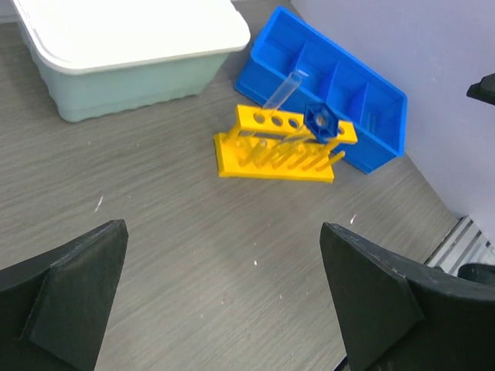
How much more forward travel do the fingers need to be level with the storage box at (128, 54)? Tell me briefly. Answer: 28.9 cm from the fingertips.
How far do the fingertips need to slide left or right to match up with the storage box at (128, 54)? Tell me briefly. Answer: For the storage box at (128, 54): 11.3 cm left.
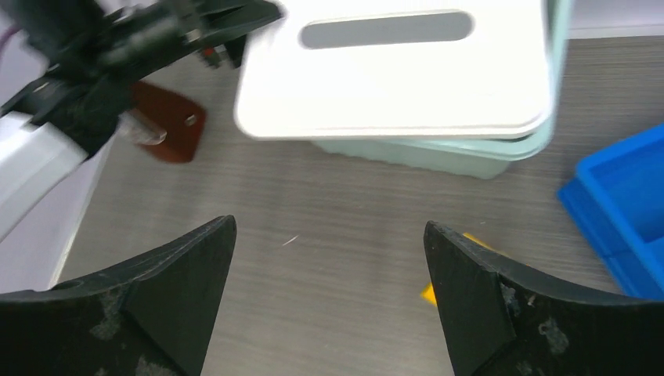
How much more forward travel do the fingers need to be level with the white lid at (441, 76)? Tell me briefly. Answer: 19.9 cm from the fingertips.
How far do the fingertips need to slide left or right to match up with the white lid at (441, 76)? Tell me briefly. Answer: For the white lid at (441, 76): 10.2 cm right.
